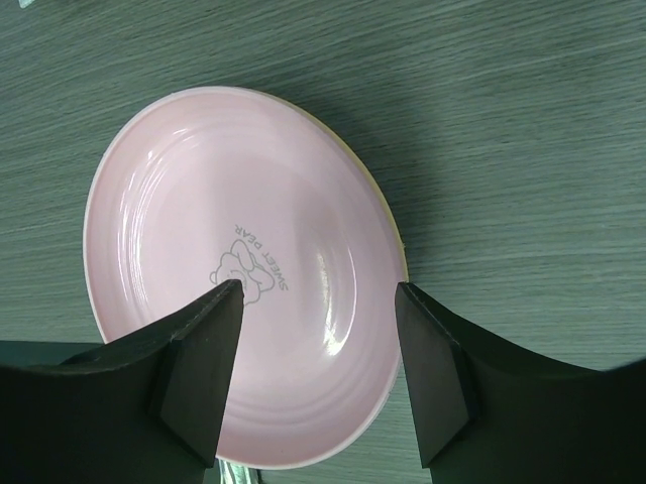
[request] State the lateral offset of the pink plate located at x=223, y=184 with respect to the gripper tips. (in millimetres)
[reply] Left by 53 mm.
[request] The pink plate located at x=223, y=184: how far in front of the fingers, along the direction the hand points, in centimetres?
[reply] 8.0 cm.
